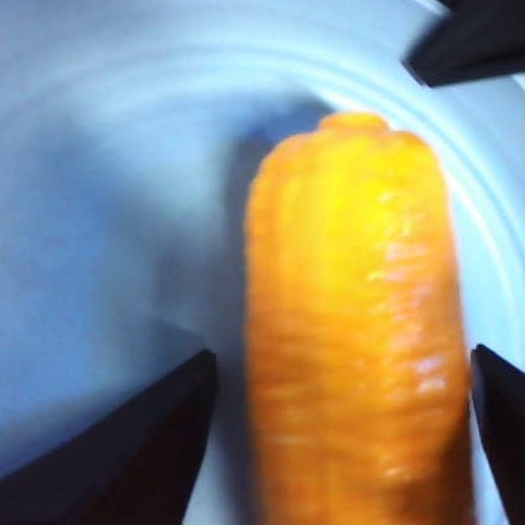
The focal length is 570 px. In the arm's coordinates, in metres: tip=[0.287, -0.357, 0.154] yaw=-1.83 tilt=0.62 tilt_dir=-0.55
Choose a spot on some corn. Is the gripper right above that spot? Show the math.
Corn: pixel (356, 326)
Where the gripper would land: (350, 363)
Error right in the image ≈ -0.003 m
Error up in the image ≈ 0.007 m
Image right, in the arm's axes = (cos(yaw), sin(yaw)) = (cos(-1.83), sin(-1.83)) = (-0.256, -0.967)
Image up, in the arm's axes = (-sin(yaw), cos(yaw)) = (0.967, -0.256)
Move = error right * image right + error up * image up = -0.003 * (-0.256, -0.967) + 0.007 * (0.967, -0.256) = (0.008, 0.001) m
New position = tip + move = (0.287, -0.357) + (0.008, 0.001) = (0.295, -0.356) m
Length of the move = sqrt(0.008^2 + 0.001^2) = 0.008 m
Lined up (within 0.02 m)? 0.008 < 0.02, so yes
